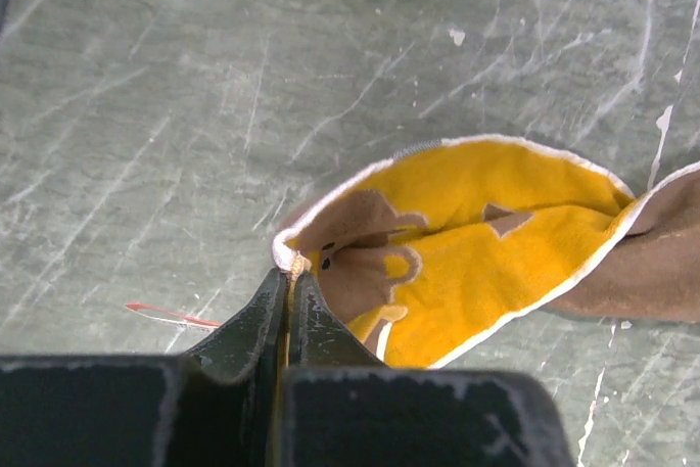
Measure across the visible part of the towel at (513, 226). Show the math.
Real size ~ 13.1 cm
Edge pixels: (501, 136), (525, 313)
Apparent size = sqrt((525 - 501)**2 + (313 - 136)**2) = 179 px
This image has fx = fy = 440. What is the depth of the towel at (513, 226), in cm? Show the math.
Distance from the camera = focal length * real size / apparent size = 440 * 13.1 / 179 = 32.2 cm
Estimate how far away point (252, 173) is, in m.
0.325
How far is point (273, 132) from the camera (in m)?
0.325
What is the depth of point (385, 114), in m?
0.330
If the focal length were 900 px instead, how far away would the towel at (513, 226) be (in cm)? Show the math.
Distance from the camera = focal length * real size / apparent size = 900 * 13.1 / 179 = 65.9 cm
